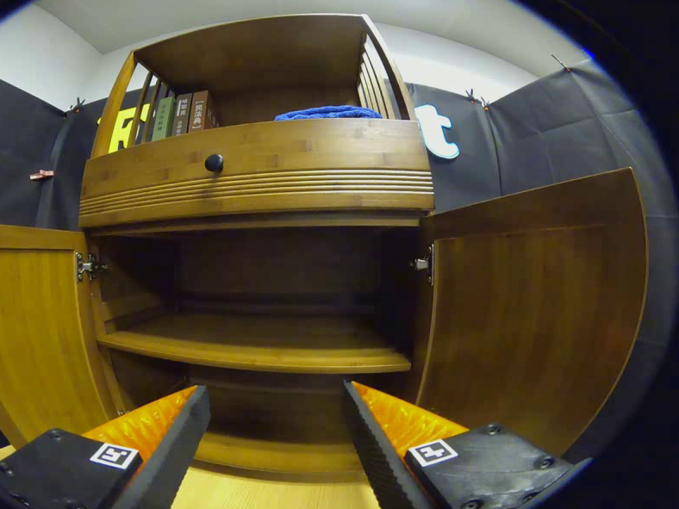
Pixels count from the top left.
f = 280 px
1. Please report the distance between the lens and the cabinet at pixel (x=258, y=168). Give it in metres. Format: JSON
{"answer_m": 0.327}
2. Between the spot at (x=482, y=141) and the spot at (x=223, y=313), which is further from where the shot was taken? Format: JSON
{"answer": "spot at (x=482, y=141)"}
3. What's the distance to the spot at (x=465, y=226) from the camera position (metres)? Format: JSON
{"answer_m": 0.265}
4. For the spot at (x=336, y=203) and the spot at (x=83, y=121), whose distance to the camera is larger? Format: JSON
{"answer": "spot at (x=83, y=121)"}
